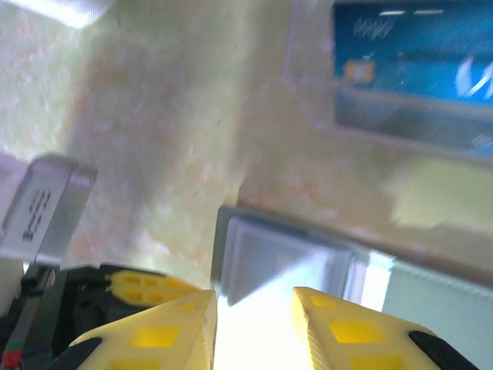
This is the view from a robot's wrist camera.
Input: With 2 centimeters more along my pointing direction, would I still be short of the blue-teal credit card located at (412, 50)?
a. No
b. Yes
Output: b
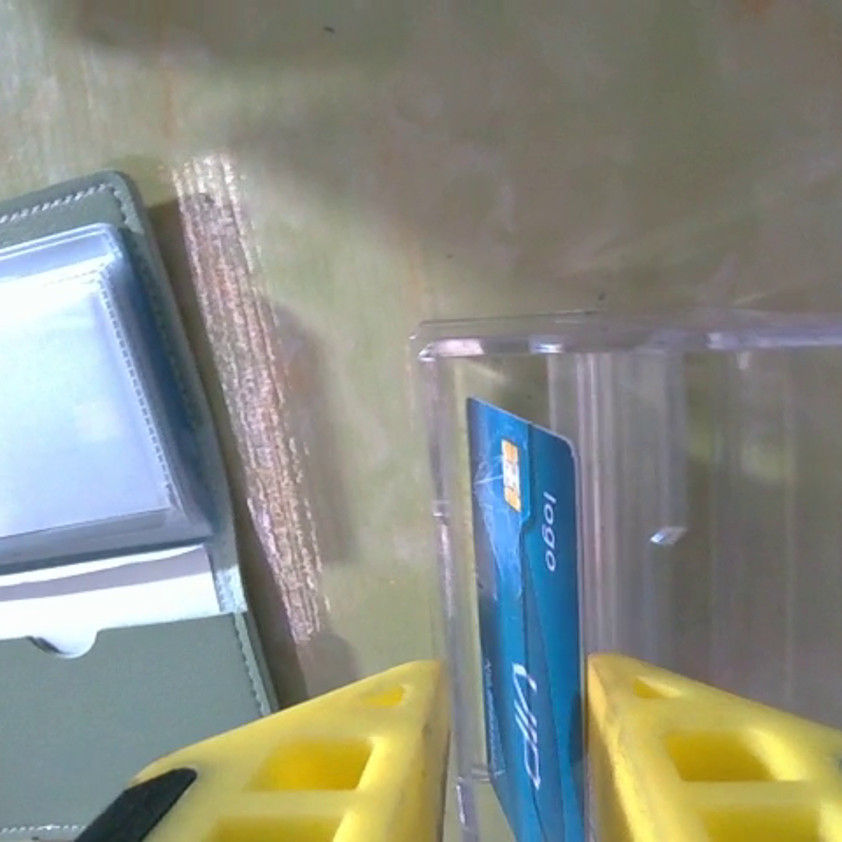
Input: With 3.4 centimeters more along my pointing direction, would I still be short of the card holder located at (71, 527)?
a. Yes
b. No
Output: a
